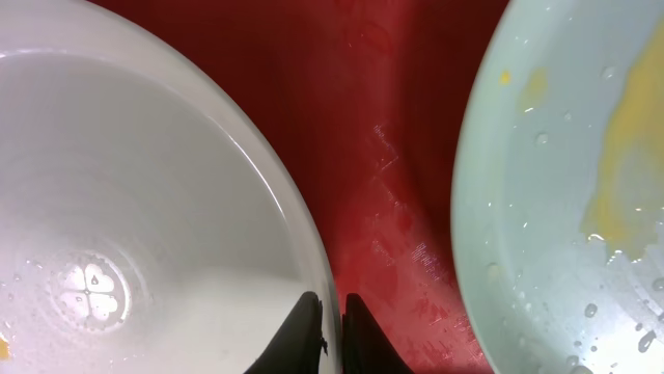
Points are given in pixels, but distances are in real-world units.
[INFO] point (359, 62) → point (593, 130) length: 7 centimeters
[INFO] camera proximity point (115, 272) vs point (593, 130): point (593, 130)
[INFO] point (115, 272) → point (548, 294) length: 14 centimeters
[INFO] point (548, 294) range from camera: 10 centimeters
